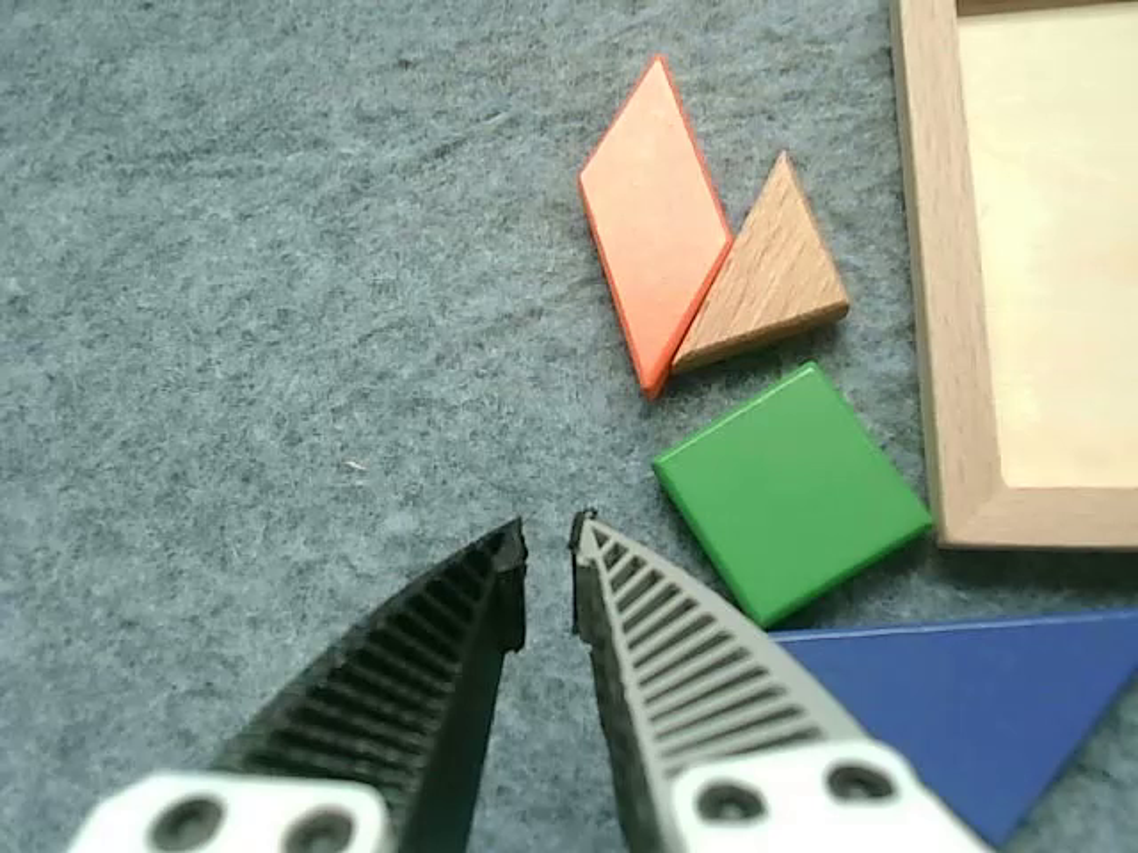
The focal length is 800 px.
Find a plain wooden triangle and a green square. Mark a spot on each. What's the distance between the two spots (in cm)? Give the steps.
Plain wooden triangle: at (769, 274), depth ≈ 15.0 cm
Green square: at (792, 489), depth ≈ 14.0 cm
Difference in the image plane ≈ 3.9 cm
Depth difference = 15.0 - 14.0 = 1.0 cm
Distance = √(difference in the image plane² + depth difference²) = √(3.9² + 1.0²) = 4.0 cm
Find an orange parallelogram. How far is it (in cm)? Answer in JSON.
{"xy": [657, 221], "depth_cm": 15.7}
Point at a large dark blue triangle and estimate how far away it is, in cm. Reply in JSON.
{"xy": [961, 695], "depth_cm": 12.7}
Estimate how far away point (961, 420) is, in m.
0.139
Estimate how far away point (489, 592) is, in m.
0.110
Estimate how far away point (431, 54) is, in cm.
19.1
